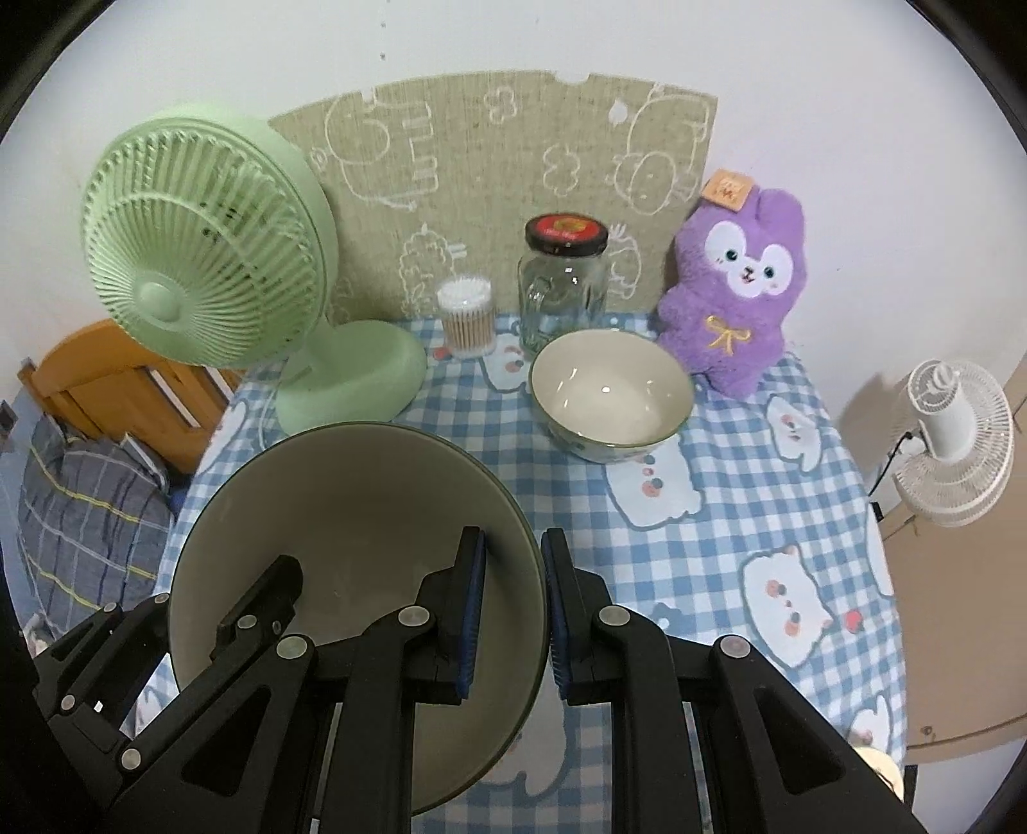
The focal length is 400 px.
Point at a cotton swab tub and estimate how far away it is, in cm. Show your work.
Pixel: (467, 318)
Edge pixels: (441, 320), (494, 312)
Apparent span = sqrt((494 - 441)^2 + (320 - 312)^2) = 54 px
True span ≈ 5.2 cm
Depth = focal length * true span / apparent span = 400 * 5.2 / 54 = 38.5 cm
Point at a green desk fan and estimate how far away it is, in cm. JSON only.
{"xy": [212, 257], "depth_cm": 14.6}
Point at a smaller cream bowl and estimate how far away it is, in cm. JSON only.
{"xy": [610, 398], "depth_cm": 33.2}
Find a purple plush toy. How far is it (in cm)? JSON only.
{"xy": [732, 302], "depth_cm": 30.2}
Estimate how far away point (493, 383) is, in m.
0.385
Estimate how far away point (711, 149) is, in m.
0.270
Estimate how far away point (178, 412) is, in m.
0.574
